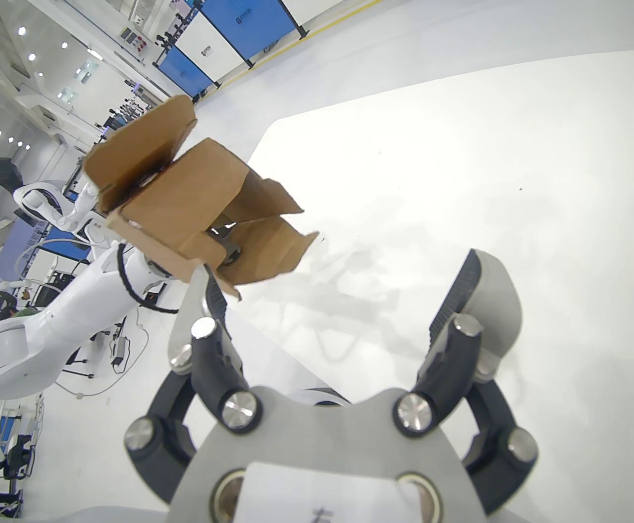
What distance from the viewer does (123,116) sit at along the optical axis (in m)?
5.090

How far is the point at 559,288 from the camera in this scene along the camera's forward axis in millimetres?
240

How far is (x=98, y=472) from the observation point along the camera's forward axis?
1757 millimetres

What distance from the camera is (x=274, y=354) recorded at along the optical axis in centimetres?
129.0

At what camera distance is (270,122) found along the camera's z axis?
8.945 feet

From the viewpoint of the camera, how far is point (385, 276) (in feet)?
1.172

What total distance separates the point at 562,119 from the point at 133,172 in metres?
0.489

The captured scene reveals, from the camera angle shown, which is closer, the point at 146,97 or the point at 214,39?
the point at 214,39

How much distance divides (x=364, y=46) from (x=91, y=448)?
183.12 inches

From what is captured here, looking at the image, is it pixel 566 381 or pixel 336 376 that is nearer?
pixel 566 381

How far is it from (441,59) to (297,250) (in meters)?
2.023

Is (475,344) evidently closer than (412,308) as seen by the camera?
Yes

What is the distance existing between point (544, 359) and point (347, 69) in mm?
2696

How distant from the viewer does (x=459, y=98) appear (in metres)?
0.421

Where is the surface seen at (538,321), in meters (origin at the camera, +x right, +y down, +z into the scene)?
(0.223, 0.074, 0.239)

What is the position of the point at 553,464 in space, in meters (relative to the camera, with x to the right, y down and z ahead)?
(0.204, 0.191, 0.187)

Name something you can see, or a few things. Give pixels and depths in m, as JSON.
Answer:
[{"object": "table", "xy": [446, 148], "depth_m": 0.392}]

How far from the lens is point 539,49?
114.1cm
